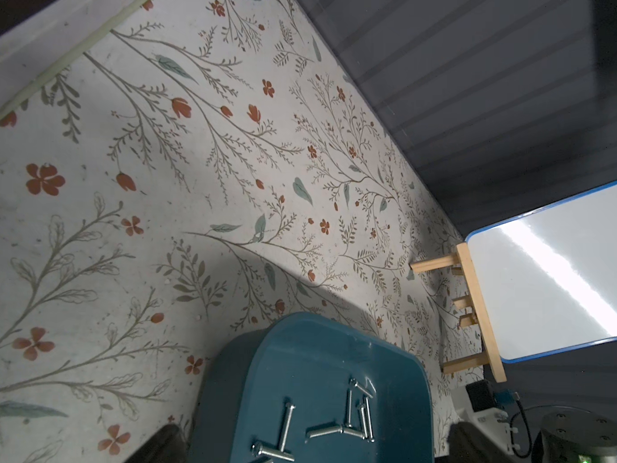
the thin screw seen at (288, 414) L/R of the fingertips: Left.
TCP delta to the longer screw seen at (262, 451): Left by 4cm, then down by 12cm, then forward by 8cm.
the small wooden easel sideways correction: Right by 22cm.
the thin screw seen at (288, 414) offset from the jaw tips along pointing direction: 10cm.
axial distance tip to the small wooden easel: 34cm.
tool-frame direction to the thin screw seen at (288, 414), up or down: Down.
